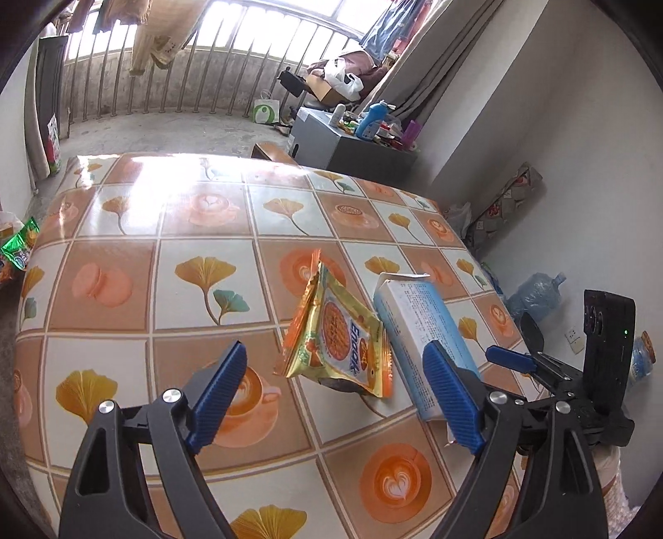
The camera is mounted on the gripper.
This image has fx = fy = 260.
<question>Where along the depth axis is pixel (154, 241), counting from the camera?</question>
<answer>around 19.0 cm</answer>
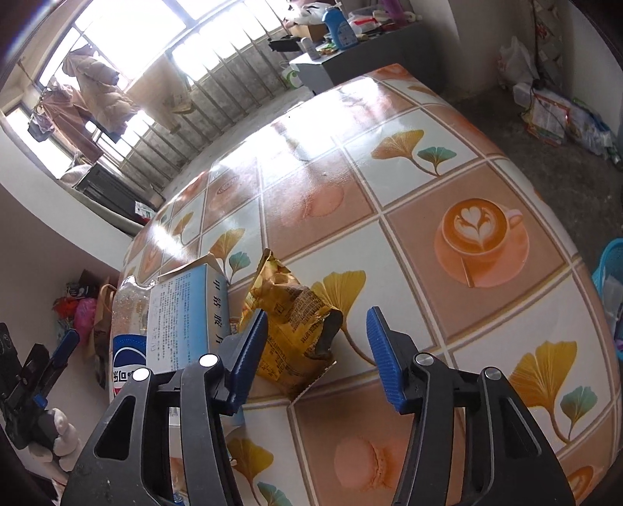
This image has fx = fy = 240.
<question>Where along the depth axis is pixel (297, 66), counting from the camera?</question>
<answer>around 79.9 cm</answer>
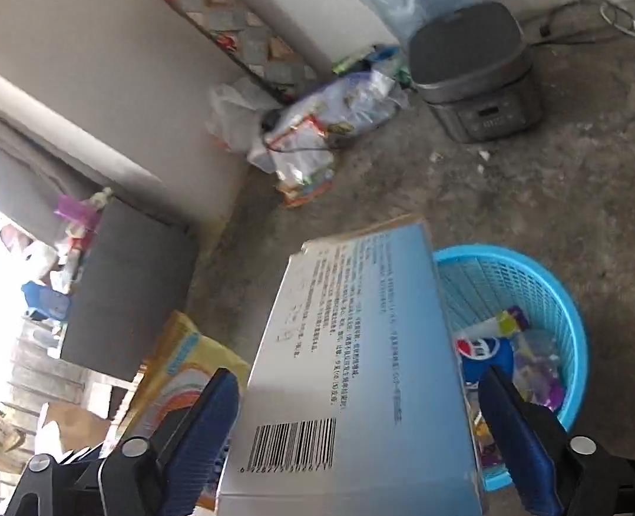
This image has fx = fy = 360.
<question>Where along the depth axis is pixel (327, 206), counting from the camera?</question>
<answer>around 90.3 cm</answer>
